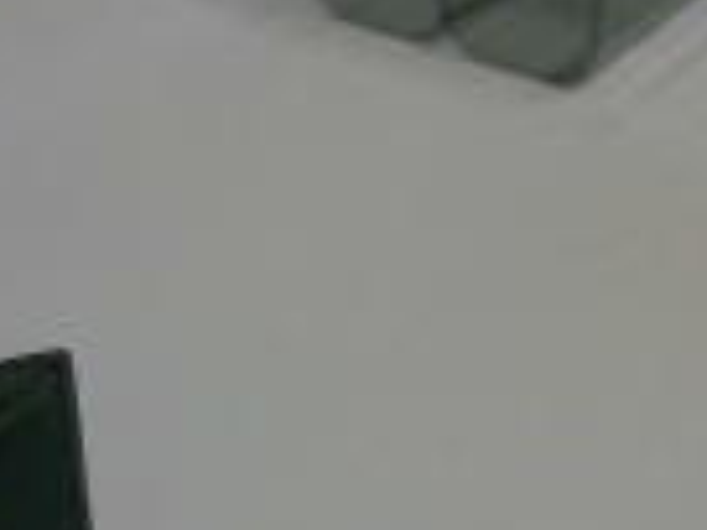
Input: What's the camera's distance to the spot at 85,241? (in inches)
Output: It's about 13.0 in away.
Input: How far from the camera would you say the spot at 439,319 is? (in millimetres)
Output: I'd say 296 mm.
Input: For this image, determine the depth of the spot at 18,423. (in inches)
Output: It's roughly 3.3 in from the lens.
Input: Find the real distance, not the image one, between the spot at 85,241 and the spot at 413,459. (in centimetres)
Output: Estimated: 12.6 cm.
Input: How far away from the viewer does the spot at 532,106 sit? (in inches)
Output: It's 15.4 in away.
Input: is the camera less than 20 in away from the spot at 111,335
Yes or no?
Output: yes
